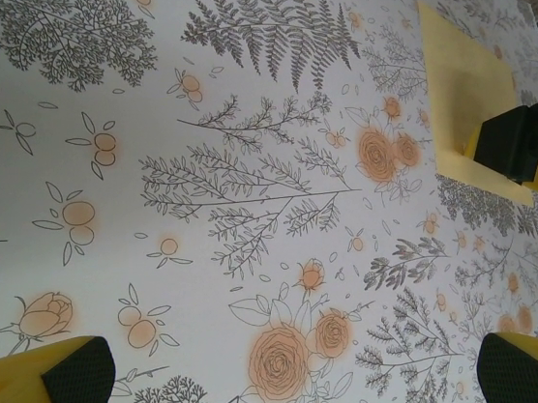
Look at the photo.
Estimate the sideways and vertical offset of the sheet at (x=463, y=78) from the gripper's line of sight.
Right: 19.2 cm, up: 2.6 cm

